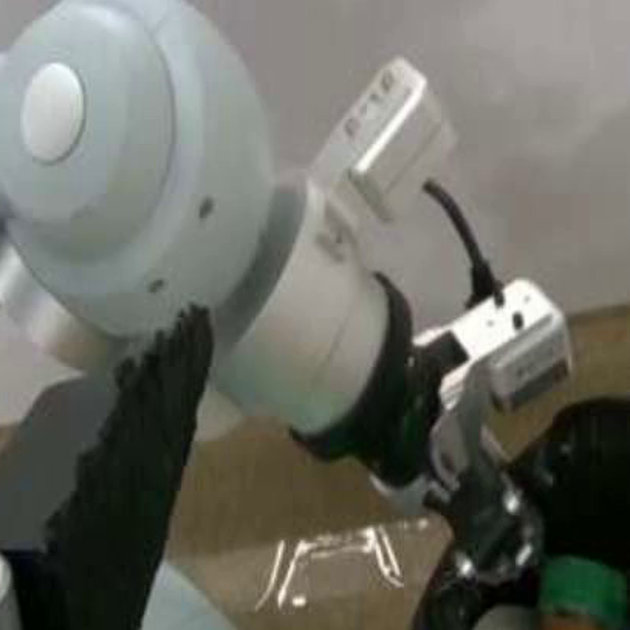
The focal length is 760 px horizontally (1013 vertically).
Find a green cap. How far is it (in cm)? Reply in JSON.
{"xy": [587, 588], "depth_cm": 40.2}
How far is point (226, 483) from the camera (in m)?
0.794
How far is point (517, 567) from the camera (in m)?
0.408
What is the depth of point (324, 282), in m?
0.328
